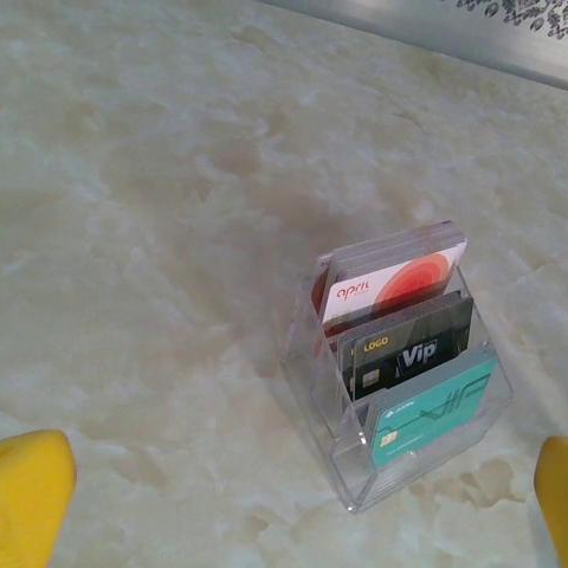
I need to center on the card holder near [362, 478]. Shift left or right?
right
how much further forward from fingertips to the card holder near [362, 478]
11.0 centimetres
What is the vertical displacement of the card holder near [362, 478] from the gripper axis in the gripper frame?
12.9 centimetres down
